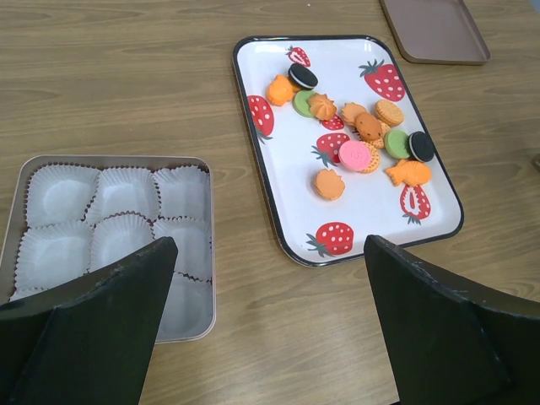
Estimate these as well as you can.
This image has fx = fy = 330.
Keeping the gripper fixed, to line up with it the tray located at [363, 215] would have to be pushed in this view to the left.
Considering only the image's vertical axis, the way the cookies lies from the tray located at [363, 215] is up.
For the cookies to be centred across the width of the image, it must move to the left.
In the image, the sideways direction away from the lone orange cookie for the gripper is left.
